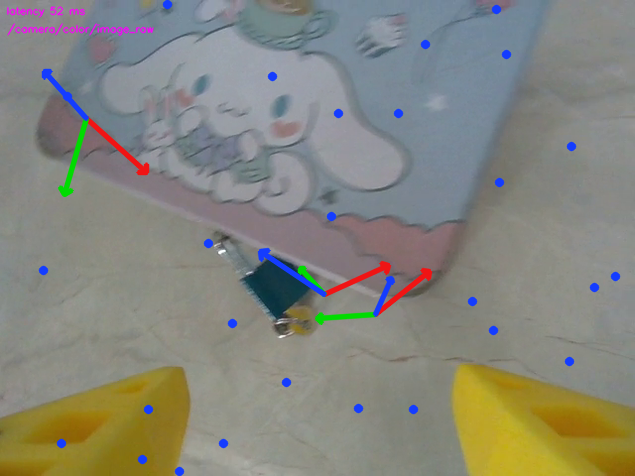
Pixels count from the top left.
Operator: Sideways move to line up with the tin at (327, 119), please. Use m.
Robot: 0.003 metres right
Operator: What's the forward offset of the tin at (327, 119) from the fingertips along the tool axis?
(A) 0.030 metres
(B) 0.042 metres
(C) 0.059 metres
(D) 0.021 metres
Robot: (C)
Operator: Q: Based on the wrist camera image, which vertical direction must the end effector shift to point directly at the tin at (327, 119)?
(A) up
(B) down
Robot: (A)
